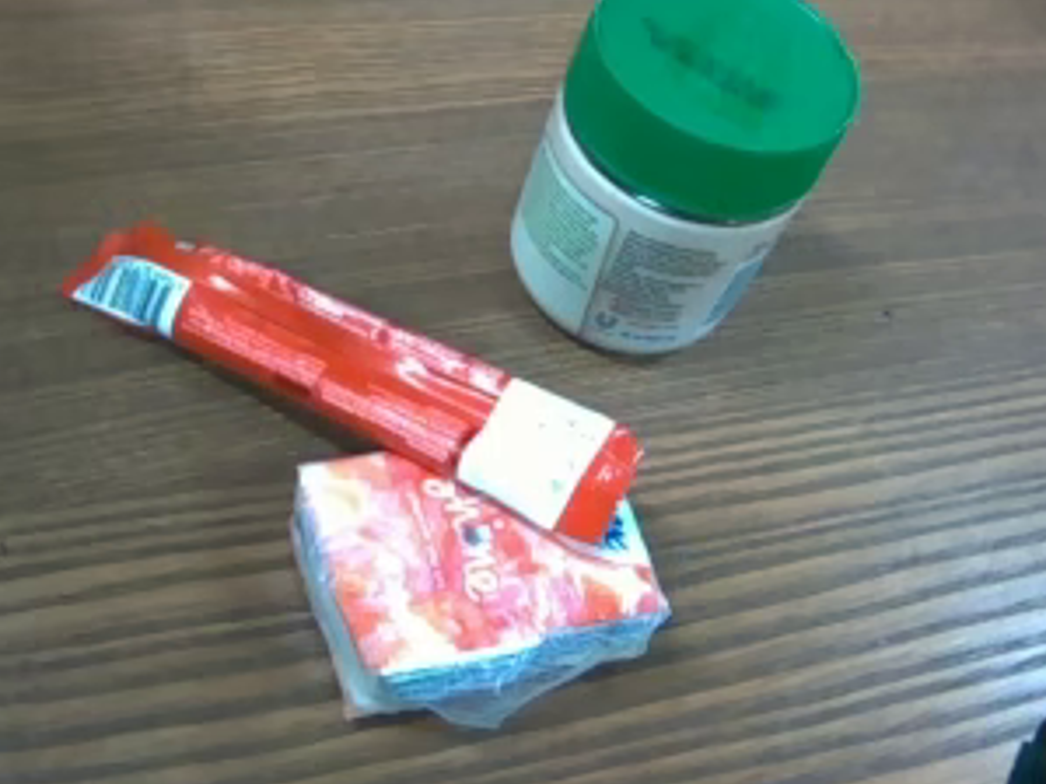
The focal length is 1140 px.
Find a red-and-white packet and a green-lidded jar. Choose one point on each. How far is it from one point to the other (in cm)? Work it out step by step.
Red-and-white packet: at (484, 428), depth ≈ 25.1 cm
Green-lidded jar: at (711, 96), depth ≈ 25.5 cm
Difference in the image plane ≈ 9.0 cm
Depth difference = 25.5 - 25.1 = 0.4 cm
Total distance = √(difference in the image plane² + depth difference²) = √(9.0² + 0.4²) = 9.0 cm
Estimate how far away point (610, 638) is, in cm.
24.5
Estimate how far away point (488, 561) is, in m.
0.24
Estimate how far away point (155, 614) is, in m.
0.25
